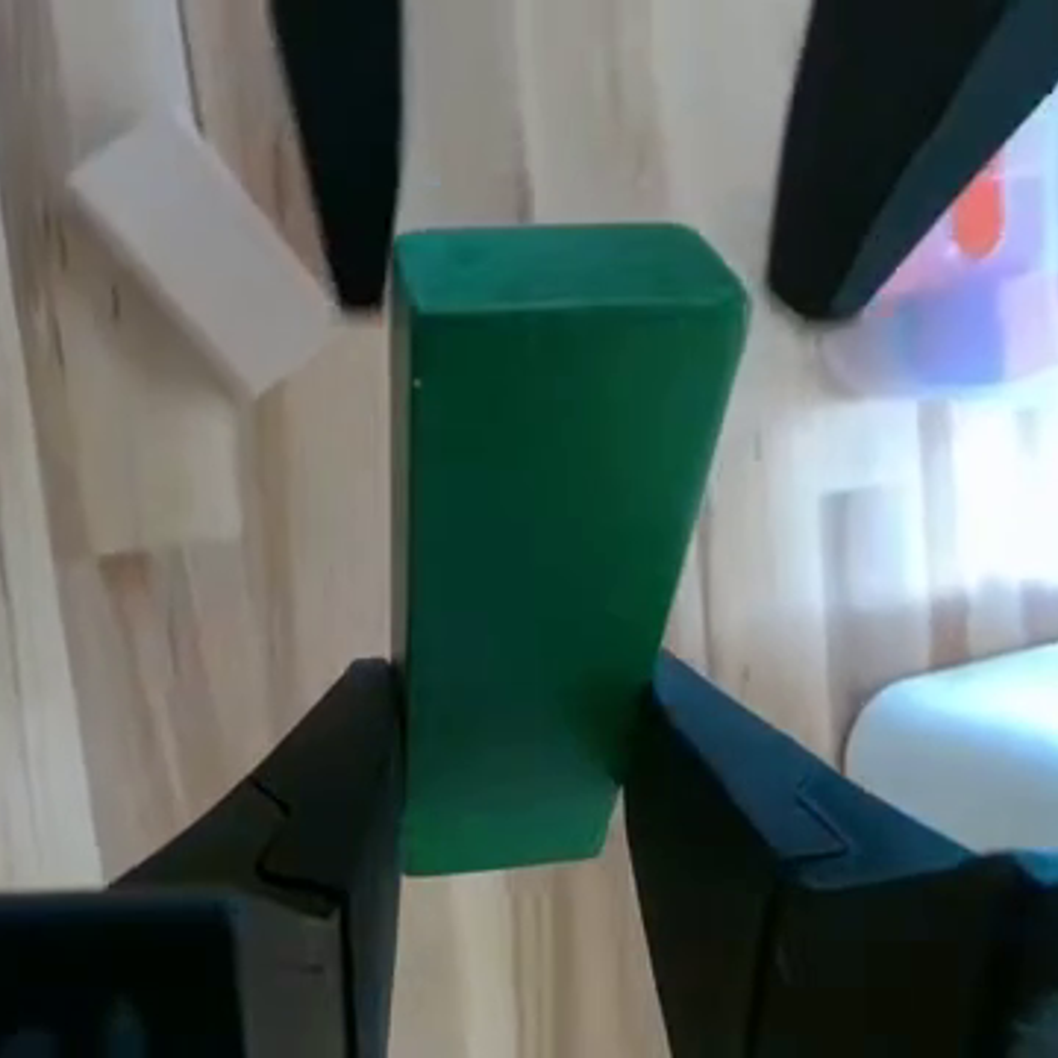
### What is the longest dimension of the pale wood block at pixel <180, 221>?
About 6.4 centimeters.

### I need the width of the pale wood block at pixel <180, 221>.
Something like 3.1 centimeters.

